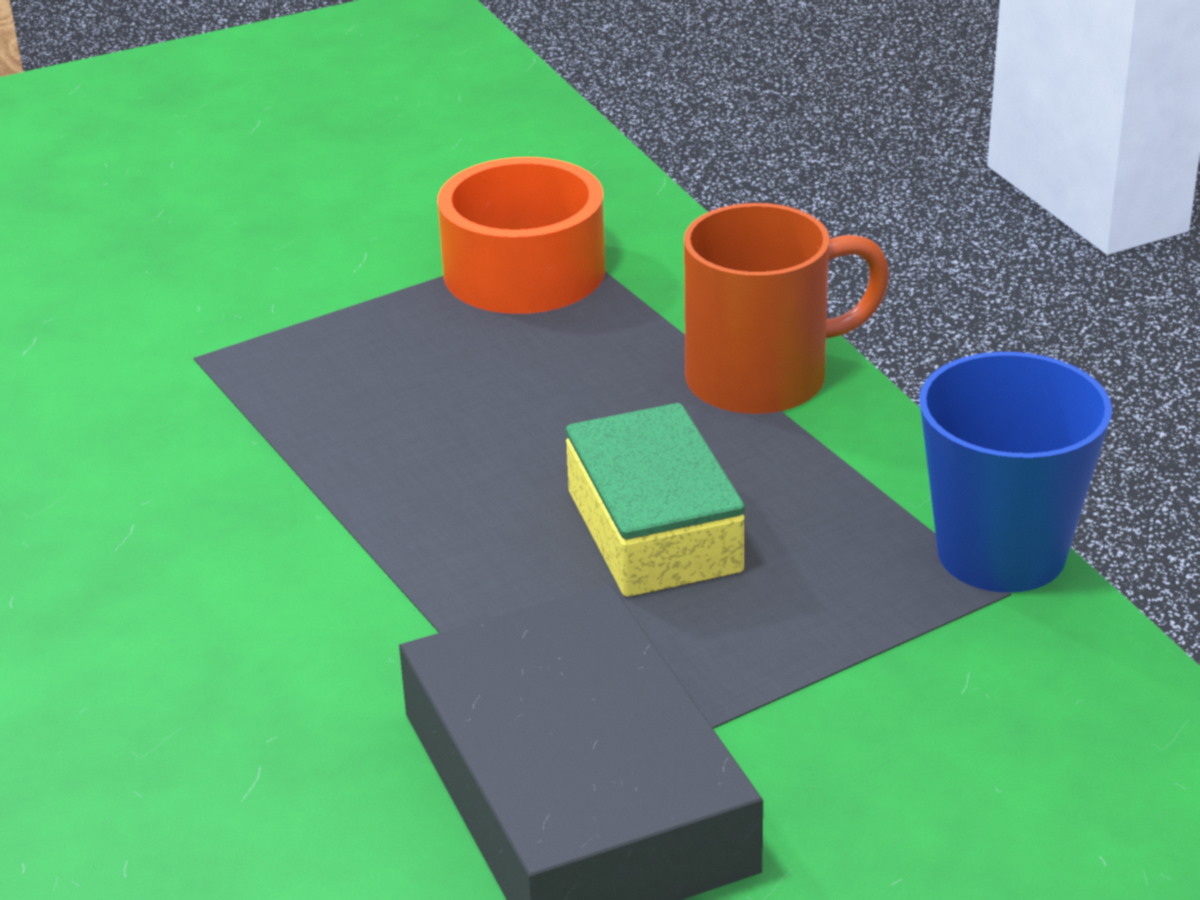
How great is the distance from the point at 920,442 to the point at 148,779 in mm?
418

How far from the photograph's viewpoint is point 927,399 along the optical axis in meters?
1.022

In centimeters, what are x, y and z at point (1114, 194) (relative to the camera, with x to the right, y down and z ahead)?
(57.4, -28.5, 255.3)

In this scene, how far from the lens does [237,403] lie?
3.882 feet

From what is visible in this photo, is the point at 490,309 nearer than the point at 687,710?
No

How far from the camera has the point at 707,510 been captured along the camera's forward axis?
3.377ft

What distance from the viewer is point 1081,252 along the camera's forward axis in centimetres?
261.0

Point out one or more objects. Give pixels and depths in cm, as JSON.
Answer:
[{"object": "box", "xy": [580, 756], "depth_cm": 89.6}, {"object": "sponge", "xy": [655, 499], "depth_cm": 103.7}]

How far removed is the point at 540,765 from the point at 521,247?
405 millimetres

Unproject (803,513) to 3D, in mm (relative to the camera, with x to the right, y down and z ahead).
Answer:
(97, 30, 1091)

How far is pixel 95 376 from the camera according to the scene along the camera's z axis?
3.972 ft

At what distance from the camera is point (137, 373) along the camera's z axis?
1.212m

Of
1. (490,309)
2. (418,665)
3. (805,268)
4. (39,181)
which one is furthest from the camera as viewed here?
(39,181)

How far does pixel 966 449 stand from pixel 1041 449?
0.280 ft

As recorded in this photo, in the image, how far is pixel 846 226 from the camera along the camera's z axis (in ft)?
8.775

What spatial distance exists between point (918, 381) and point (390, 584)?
1417 mm

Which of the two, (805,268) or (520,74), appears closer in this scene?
(805,268)

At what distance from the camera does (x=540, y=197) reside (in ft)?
4.266
